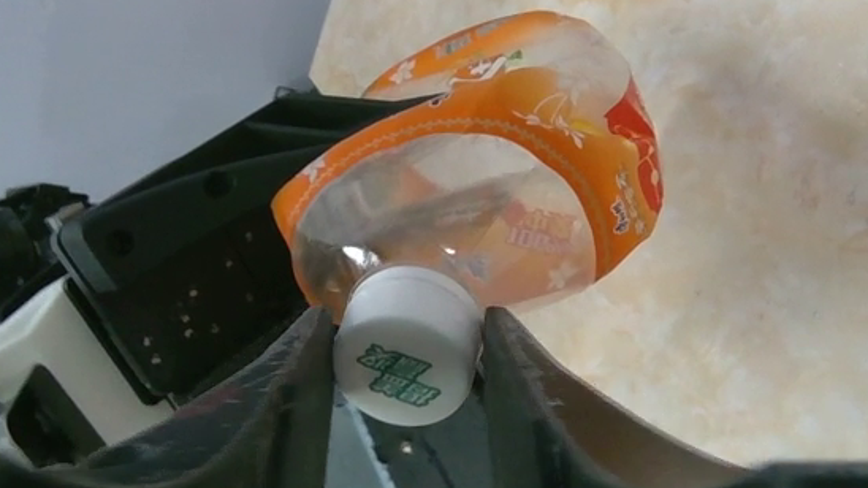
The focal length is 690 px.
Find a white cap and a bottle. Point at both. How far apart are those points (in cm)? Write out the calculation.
White cap: pixel (407, 338), depth ~ 13.5 cm
Bottle: pixel (482, 203), depth ~ 17.2 cm
Gap in the image plane ~ 3.3 cm
Depth gap = 17.2 - 13.5 = 3.7 cm
Distance = sqrt(gap in the image plane**2 + depth gap**2) = sqrt(3.3**2 + 3.7**2) = 5.0 cm
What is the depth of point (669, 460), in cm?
7.0
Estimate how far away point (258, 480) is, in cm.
7.3
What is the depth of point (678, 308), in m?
0.31
